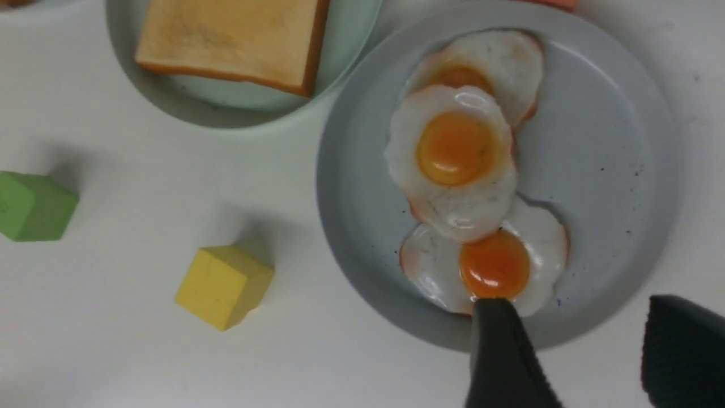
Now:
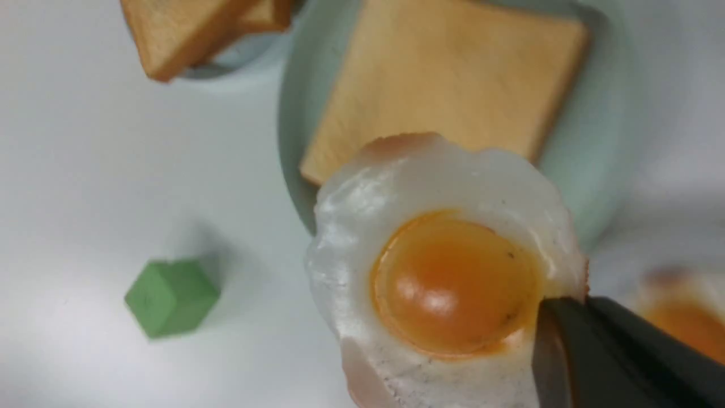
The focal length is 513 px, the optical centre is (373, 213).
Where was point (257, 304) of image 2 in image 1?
[119, 193]
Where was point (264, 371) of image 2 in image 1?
[139, 250]
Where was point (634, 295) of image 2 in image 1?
[416, 74]
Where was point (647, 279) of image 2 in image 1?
[421, 60]
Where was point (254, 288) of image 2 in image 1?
[113, 181]
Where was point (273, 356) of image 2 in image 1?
[145, 233]
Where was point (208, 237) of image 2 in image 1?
[58, 150]
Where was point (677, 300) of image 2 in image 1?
[443, 66]
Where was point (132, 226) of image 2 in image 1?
out of view
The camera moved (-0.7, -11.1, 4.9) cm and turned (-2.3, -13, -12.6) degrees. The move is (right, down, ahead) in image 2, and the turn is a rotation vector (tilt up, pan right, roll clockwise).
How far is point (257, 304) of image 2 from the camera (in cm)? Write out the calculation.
In image 1: (119, 193)
Lens distortion: small
Without the rotation = (119, 193) rotated by (2.3, 13, 12.6) degrees = (261, 136)
Shift in y = 136 - 304 = -168 px
Pixels from centre = 136 - 213 = -77 px
Depth = (focal length * move down - pixels from centre * move ahead) / shift = (513 * (-11.1) - (-77) * 4.9) / (-168) = (-5694.3 - (-377.3)) / (-168) = -5317 / (-168) = 31.6 cm
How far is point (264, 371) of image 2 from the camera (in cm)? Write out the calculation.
In image 1: (139, 250)
Lens distortion: small
Without the rotation = (139, 250) rotated by (2.3, 13, 12.6) degrees = (268, 192)
Shift in y = 192 - 371 = -179 px
Pixels from centre = 192 - 213 = -21 px
Depth = (focal length * move down - pixels from centre * move ahead) / shift = (513 * (-11.1) - (-21) * 4.9) / (-179) = (-5694.3 - (-102.9)) / (-179) = -5591.4 / (-179) = 31.2 cm
